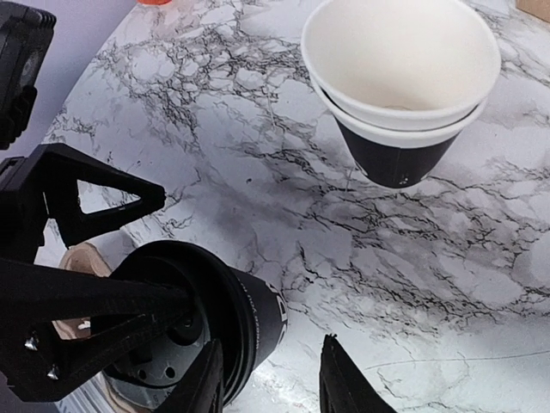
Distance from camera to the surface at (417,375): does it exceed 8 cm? Yes.
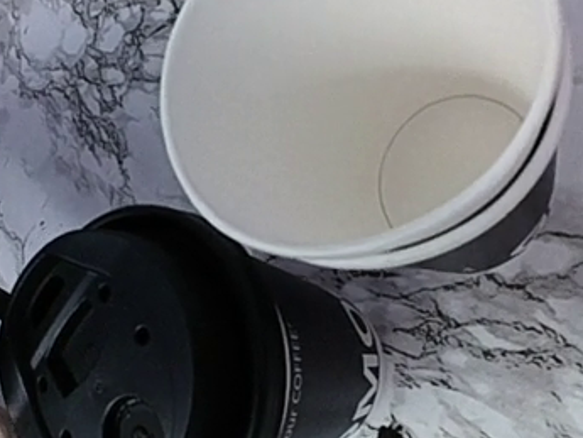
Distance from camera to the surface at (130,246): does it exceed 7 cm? Yes.
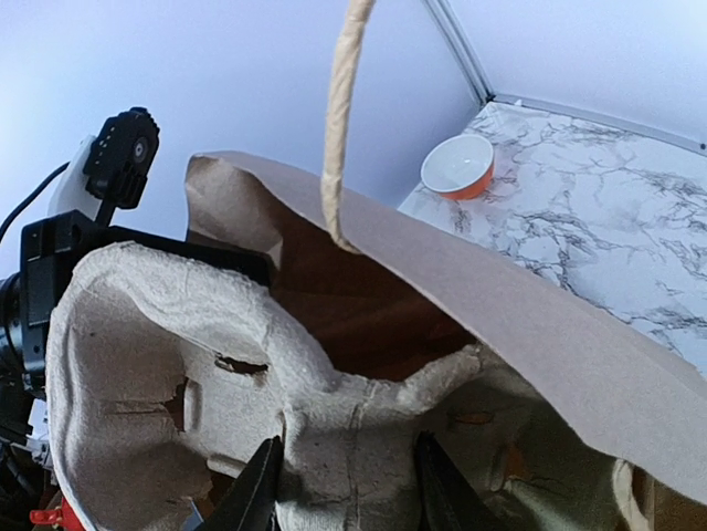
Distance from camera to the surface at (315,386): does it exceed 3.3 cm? Yes.
